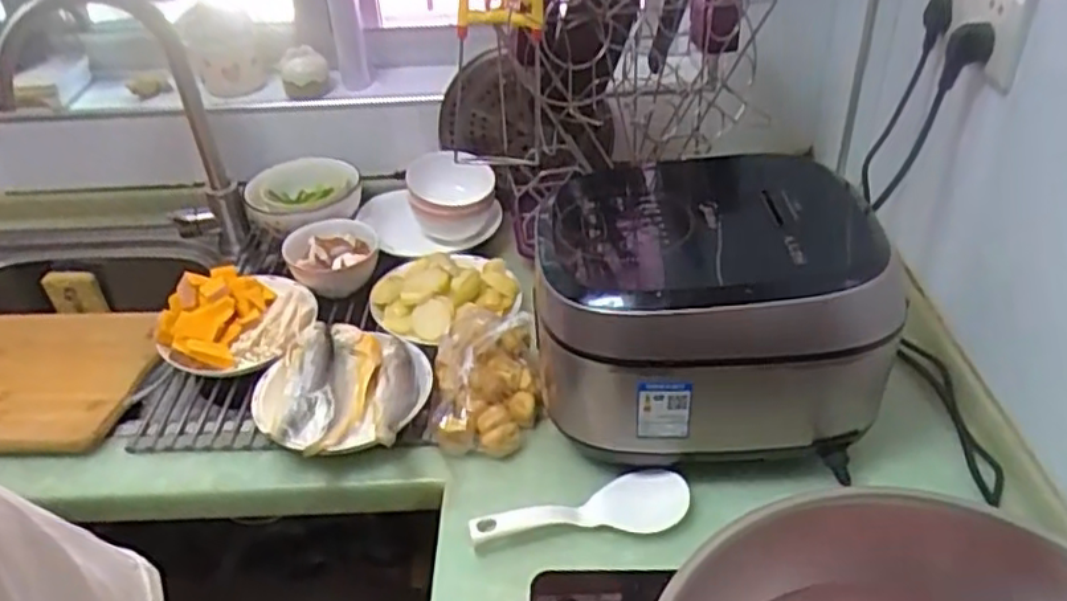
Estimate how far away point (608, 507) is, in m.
0.718
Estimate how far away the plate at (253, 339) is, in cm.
94.4
